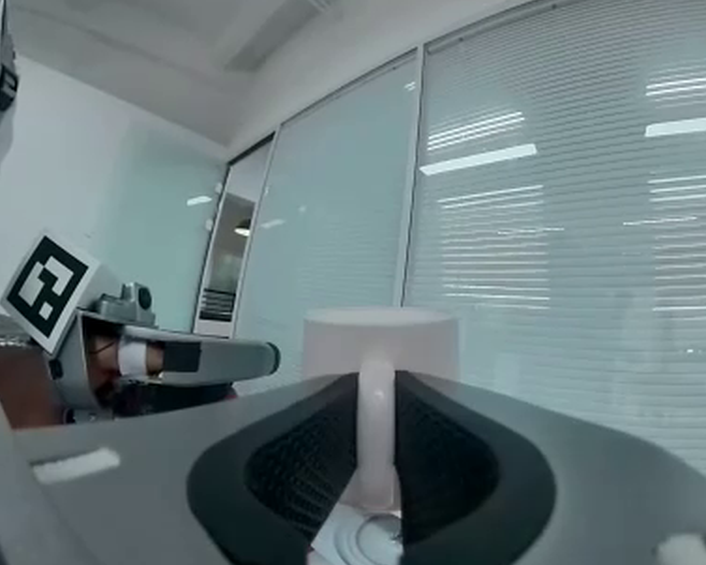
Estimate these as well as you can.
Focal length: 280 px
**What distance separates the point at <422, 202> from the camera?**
96.0 cm

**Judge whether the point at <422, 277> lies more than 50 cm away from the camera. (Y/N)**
Y

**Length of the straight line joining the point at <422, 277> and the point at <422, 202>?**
27.4 cm

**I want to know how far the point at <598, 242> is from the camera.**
55.5 cm

